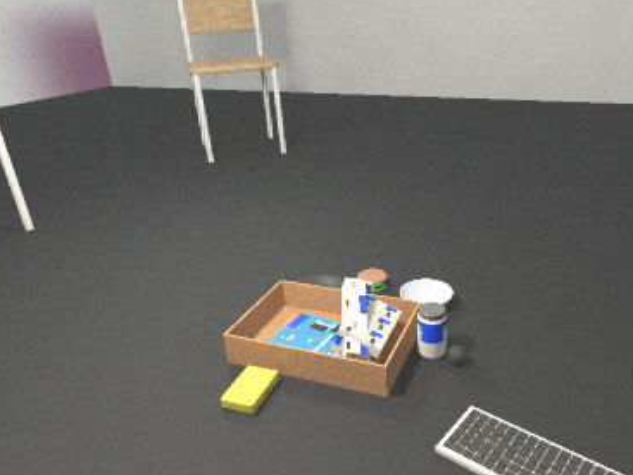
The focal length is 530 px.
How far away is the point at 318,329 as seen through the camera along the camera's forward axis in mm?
1279

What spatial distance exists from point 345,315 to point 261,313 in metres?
0.259

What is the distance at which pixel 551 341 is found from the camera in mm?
1162

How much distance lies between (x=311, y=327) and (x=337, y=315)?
0.089 metres

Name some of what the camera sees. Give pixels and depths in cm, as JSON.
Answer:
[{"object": "jar", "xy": [432, 330], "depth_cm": 111.3}, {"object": "box", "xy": [356, 316], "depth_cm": 114.2}, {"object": "bowl", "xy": [426, 291], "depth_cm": 139.9}]

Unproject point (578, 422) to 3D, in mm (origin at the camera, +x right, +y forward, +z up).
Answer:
(487, 931, -345)

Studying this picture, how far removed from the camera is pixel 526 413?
966 millimetres

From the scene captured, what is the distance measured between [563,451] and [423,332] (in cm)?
36.6

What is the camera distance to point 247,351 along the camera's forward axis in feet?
3.847

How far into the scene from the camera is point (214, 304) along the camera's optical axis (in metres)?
1.459

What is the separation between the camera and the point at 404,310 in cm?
125.6

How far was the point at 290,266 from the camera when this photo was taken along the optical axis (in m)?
1.629

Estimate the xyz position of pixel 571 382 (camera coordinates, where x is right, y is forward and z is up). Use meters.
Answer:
(0.523, 1.030, -0.299)

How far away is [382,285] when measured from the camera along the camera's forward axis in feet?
4.698
